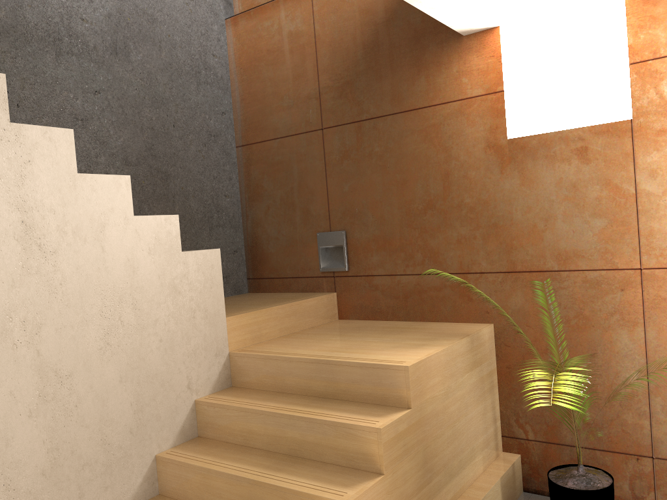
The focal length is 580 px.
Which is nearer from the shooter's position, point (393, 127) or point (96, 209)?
point (96, 209)

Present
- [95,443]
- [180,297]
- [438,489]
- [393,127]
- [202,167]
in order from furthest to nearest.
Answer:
[202,167] → [393,127] → [180,297] → [438,489] → [95,443]

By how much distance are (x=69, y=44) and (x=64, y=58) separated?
0.09 m

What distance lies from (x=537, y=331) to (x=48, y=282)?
92.9 inches

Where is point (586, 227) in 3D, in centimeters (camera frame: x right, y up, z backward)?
(127, 11, -289)

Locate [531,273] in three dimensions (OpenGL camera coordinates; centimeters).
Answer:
(105, -12, -307)

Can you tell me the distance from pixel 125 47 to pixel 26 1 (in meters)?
0.60

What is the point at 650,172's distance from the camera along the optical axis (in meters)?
2.71

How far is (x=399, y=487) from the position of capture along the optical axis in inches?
89.9

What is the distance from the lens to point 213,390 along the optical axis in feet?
9.53

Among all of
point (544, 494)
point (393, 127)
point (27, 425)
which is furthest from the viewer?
point (393, 127)

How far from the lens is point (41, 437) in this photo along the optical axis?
2191mm

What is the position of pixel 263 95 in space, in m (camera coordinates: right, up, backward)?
(-0.49, 1.09, -4.05)

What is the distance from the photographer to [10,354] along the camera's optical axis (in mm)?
2115

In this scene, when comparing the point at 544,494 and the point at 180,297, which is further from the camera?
the point at 544,494

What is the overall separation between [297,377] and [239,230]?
1.74 m

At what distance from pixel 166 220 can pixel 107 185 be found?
33 cm

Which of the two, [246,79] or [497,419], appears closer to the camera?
[497,419]

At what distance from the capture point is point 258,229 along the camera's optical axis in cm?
417

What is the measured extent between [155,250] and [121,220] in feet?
0.72

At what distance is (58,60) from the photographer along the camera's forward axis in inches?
124

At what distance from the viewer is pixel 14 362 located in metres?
2.12

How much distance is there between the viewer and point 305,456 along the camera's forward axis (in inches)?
95.3
